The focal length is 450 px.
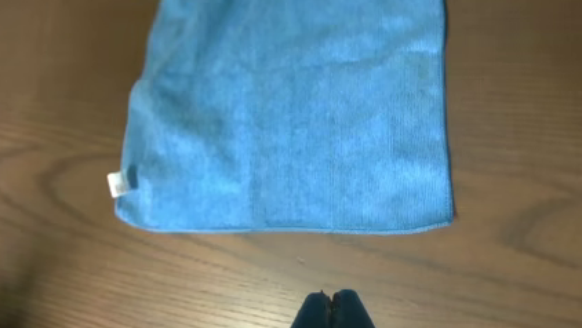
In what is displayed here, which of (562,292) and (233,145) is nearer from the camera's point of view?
(562,292)

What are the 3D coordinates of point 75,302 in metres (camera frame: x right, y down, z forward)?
(-0.201, 0.130, 0.435)

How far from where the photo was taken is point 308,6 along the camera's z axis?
402mm

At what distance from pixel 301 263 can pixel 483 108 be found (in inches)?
7.59

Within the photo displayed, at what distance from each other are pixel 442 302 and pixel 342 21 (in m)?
0.247

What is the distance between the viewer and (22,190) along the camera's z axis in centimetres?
47.7

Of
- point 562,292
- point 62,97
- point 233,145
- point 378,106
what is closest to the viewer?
point 562,292

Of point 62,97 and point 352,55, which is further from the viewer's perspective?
point 62,97

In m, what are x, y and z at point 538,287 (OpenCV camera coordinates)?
(0.180, 0.090, 0.311)

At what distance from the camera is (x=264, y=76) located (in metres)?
0.405

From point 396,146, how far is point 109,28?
32.3cm

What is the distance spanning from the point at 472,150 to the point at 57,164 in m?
0.398

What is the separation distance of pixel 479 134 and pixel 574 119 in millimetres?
69

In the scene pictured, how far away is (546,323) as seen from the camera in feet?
1.002

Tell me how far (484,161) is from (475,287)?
95 mm

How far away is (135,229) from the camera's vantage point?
1.398 feet

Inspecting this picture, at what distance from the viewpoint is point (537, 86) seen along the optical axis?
0.331 m

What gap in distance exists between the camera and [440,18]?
36.0 centimetres

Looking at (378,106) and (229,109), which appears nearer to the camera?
(378,106)

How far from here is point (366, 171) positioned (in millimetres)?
362

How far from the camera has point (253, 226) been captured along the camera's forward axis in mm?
388

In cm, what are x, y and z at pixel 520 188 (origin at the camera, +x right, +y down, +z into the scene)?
(17.3, 1.8, 32.4)

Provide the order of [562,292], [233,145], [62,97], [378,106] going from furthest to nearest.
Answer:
[62,97] > [233,145] > [378,106] > [562,292]
